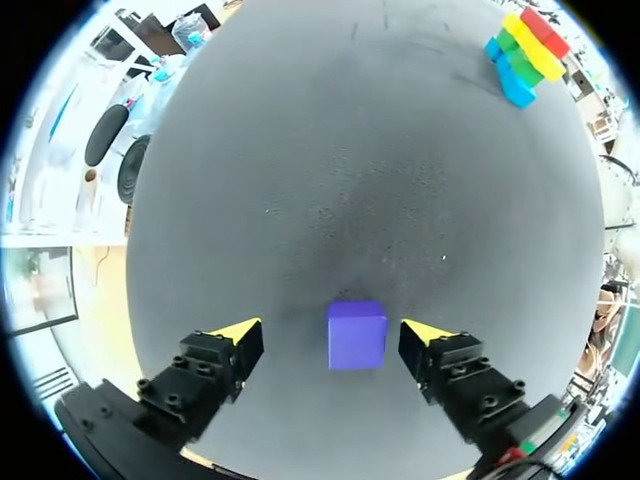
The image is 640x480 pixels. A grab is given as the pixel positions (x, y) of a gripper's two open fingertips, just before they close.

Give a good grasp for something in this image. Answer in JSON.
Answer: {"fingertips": [[310, 328], [395, 325]]}

